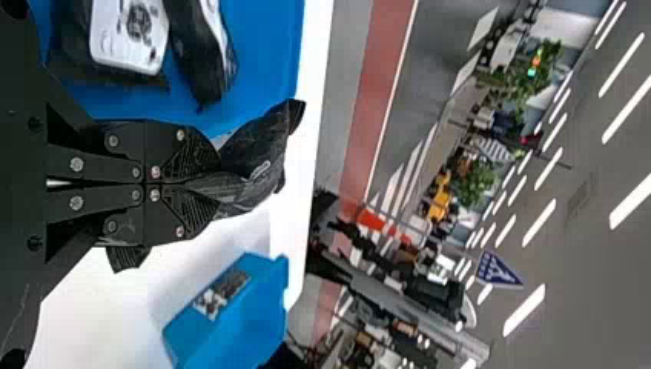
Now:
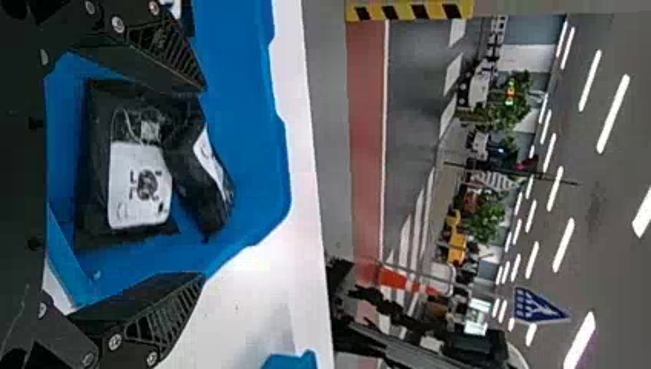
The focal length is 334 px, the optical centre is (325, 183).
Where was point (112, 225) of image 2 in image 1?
[95, 56]
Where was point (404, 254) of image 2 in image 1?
[388, 200]
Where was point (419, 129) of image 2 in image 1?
[433, 81]
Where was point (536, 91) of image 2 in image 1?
[562, 66]
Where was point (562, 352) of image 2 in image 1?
[507, 314]
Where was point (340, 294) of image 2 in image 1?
[319, 223]
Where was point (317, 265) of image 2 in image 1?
[306, 179]
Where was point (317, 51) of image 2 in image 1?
out of view
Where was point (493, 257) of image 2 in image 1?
[470, 222]
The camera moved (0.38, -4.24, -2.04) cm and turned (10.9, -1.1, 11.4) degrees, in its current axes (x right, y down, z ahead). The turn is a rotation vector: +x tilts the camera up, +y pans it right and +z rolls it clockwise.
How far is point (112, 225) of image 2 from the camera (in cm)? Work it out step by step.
Same point in image 1: (95, 56)
Lens distortion: small
Corrected for the turn = (95, 56) rotated by (-10.9, 1.1, -11.4) degrees = (100, 169)
Parallax in y = 169 - 225 = -56 px
Pixels from centre = 169 - 183 = -14 px
Depth = (focal length * move down - pixels from centre * move ahead) / parallax = (334 * (-4.24) - (-14) * (-2.04)) / (-56) = (-1416.16 - 28.56) / (-56) = -1444.72 / (-56) = 25.8 cm
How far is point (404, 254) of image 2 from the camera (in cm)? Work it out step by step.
Same point in image 1: (388, 200)
Lens distortion: small
Corrected for the turn = (388, 200) rotated by (-10.9, 1.1, -11.4) degrees = (405, 251)
Parallax in y = 251 - 254 = -3 px, too small to triangulate
Depth by eye: about 564.4 cm
